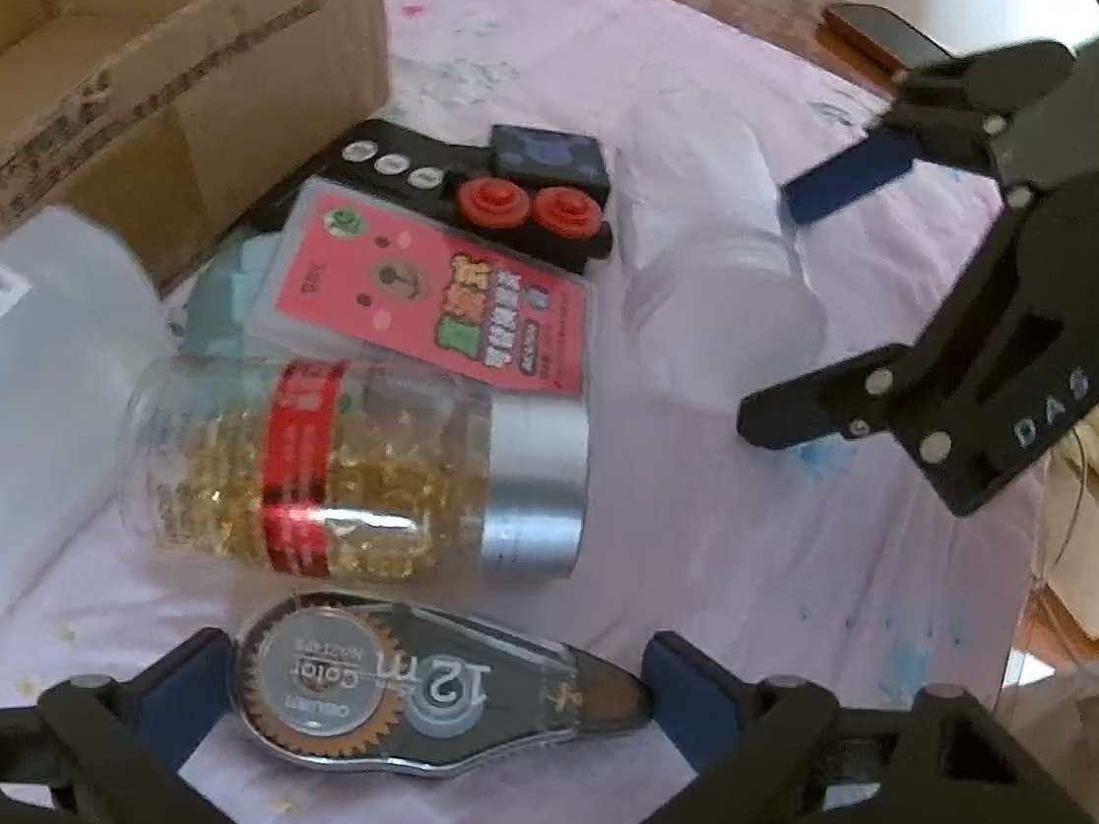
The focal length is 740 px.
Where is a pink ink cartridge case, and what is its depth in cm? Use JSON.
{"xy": [440, 289], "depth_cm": 18.0}
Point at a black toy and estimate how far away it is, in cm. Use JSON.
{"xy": [499, 191], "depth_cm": 19.0}
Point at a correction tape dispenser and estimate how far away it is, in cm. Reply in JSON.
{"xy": [411, 708], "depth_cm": 13.6}
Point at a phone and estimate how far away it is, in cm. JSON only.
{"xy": [883, 38], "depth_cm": 32.4}
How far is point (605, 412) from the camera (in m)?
0.190
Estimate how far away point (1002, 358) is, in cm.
11.3
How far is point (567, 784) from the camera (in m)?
0.141
